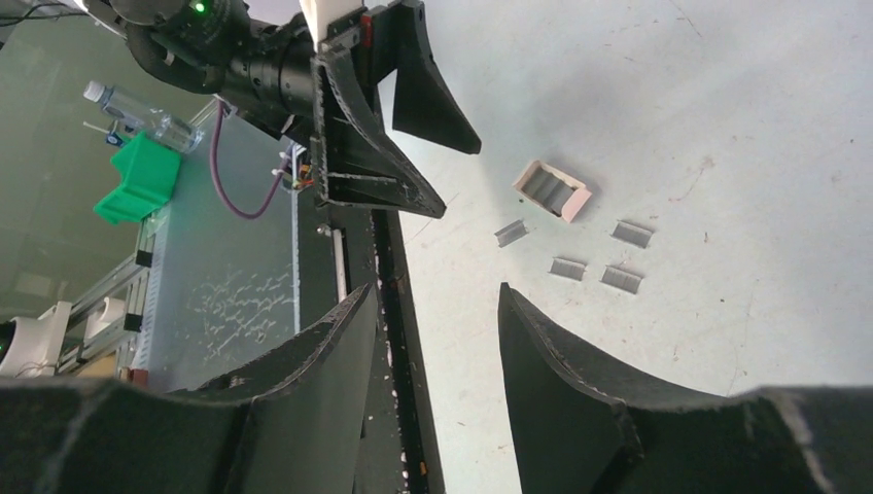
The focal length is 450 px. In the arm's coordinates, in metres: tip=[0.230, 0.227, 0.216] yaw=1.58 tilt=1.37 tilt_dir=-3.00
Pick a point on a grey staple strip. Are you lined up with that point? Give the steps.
Grey staple strip: at (620, 278)
Where the gripper would land if it went straight down: (601, 377)
Gap right in the image: about 0.025 m
Gap up in the image: about 0.068 m
Image right, in the arm's axes = (cos(yaw), sin(yaw)) = (cos(1.58), sin(1.58)) = (-0.009, 1.000)
Image up, in the arm's axes = (-sin(yaw), cos(yaw)) = (-1.000, -0.009)
Move = gap right * image right + gap up * image up = 0.025 * (-0.009, 1.000) + 0.068 * (-1.000, -0.009) = (-0.068, 0.024) m
Goal = tip + move = (0.230, 0.227) + (-0.068, 0.024) = (0.162, 0.251) m
Distance to move = sqrt((-0.068)^2 + 0.024^2) = 0.072 m
Lined up (within 0.02 m)? 0.072 >= 0.02, so no
